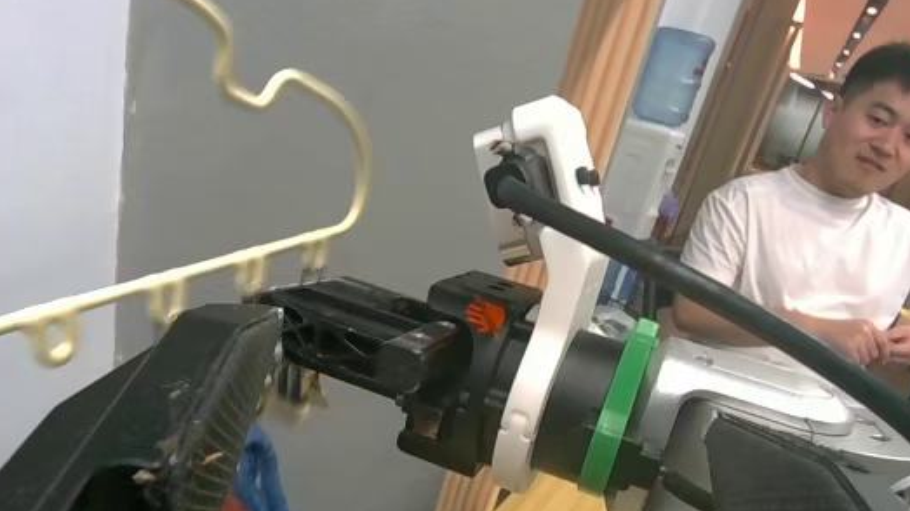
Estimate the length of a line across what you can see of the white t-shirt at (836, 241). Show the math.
Real size ≈ 19.4 cm
Edge pixels: (814, 315), (850, 200)
Apparent size = √((850 − 814)² + (315 − 200)²) = 121 px
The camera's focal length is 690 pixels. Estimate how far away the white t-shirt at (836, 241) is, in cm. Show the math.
Depth = focal length × real size ÷ apparent size = 690 × 19.4 ÷ 121 = 110.6 cm
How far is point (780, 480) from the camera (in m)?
0.085
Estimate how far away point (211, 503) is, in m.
0.074
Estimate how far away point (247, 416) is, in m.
0.083
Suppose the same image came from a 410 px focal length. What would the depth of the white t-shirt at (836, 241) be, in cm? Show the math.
Depth = focal length × real size ÷ apparent size = 410 × 19.4 ÷ 121 = 65.7 cm
